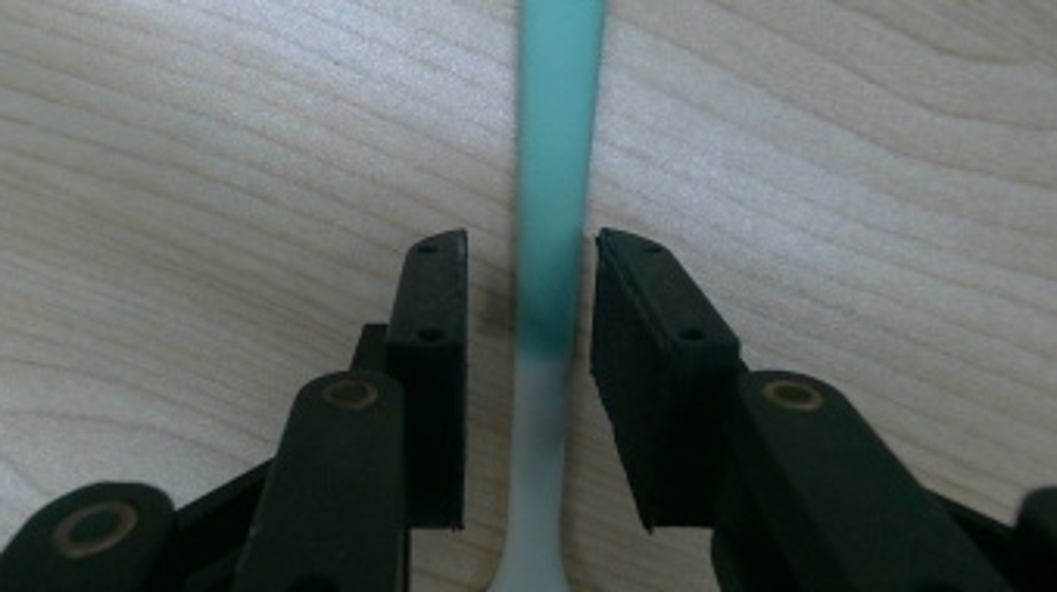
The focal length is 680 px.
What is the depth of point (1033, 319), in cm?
11.8
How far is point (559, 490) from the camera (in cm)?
11.8
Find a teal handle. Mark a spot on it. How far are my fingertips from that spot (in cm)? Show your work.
Where the fingertips would meet: at (529, 282), depth ≈ 11.2 cm
Teal handle: at (547, 222), depth ≈ 10.7 cm
Forward = object depth − fingertip depth = 10.7 − 11.2 = -0.5 cm
Right of the fingertips ≈ 0.2 cm
Down from the fingertips ≈ -1.0 cm
Distance = √(forward² + right² + down²) = √((-0.5)² + 0.2² + (-1.0)²) = 1.1 cm
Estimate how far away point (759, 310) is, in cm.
11.8
